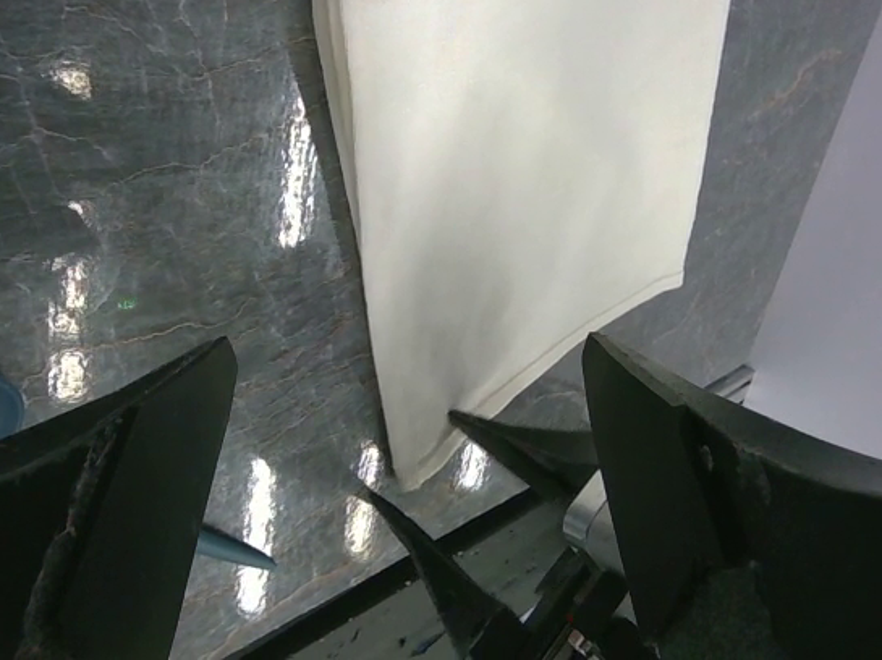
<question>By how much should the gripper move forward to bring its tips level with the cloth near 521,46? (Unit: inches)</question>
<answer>5.7 in ahead.</answer>
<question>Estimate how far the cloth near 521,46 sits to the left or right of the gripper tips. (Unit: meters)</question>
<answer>Should be 0.044 m right.</answer>
